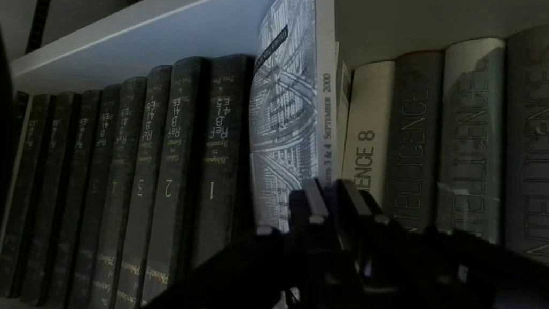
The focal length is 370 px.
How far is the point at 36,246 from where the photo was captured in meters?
0.464

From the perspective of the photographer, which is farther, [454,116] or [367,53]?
[367,53]

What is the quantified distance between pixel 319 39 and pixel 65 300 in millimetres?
437

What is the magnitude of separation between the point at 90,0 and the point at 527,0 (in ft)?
2.063

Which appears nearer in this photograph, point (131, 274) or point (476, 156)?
point (476, 156)

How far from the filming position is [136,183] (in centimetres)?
37.0

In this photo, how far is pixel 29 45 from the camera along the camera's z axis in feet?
1.768

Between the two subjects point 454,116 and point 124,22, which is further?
point 124,22

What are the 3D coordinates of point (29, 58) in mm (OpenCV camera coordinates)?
(-300, -118, 438)

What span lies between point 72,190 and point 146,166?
165mm

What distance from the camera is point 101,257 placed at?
1.293 ft

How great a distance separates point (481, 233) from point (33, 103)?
58.0 centimetres

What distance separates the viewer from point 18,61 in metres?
0.457

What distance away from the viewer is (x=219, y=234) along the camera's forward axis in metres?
0.304

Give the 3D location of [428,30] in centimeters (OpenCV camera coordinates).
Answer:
(11.1, -9.0, 27.2)

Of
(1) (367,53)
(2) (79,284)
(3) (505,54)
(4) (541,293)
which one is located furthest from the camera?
(2) (79,284)

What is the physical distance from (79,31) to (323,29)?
0.307 m

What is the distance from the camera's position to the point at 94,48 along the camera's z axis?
35.4 cm

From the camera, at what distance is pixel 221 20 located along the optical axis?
0.282 meters

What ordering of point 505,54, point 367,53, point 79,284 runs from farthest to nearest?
point 79,284, point 367,53, point 505,54

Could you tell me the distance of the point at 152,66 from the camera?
1.271ft

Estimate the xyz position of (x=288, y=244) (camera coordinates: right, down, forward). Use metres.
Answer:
(0.005, 0.030, 0.124)

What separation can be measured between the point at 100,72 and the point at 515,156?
0.411m
